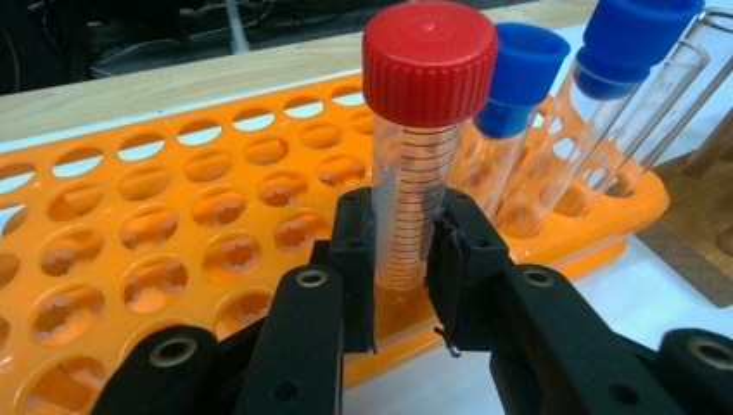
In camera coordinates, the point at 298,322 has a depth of 2.3 in.
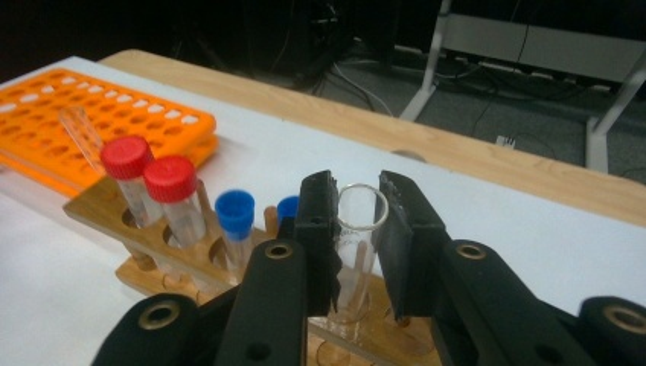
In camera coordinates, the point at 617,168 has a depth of 50.5 in.
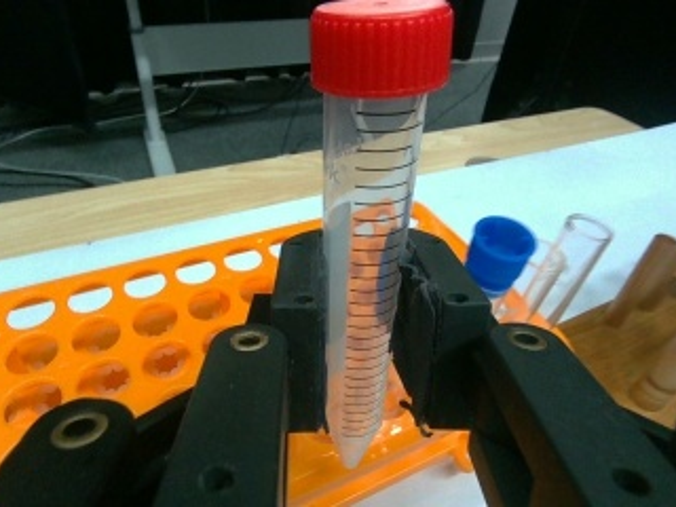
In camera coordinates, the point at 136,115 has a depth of 70.6 in.
